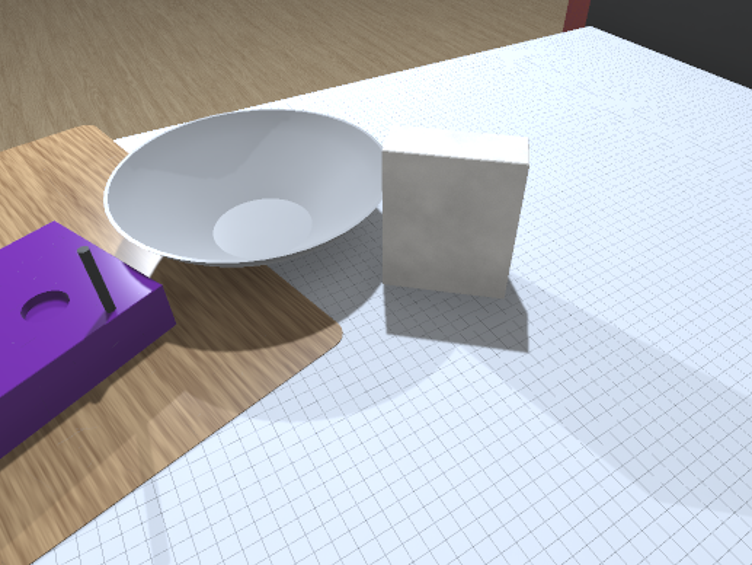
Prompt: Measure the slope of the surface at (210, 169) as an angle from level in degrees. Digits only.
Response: 38

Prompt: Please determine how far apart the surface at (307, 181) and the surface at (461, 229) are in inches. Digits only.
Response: 8.3

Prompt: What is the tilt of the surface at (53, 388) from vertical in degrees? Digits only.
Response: 0

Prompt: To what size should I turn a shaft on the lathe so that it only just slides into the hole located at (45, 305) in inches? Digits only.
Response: 1.3

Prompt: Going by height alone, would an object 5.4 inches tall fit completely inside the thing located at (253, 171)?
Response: Nope.

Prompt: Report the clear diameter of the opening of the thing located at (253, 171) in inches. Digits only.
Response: 9.6

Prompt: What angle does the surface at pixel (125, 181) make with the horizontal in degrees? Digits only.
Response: 50

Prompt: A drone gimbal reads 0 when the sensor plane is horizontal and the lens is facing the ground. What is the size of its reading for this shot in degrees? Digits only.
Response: 46

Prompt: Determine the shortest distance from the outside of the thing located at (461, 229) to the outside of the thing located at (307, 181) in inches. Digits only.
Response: 0.2

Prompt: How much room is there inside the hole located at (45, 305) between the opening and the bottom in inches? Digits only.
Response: 0.3

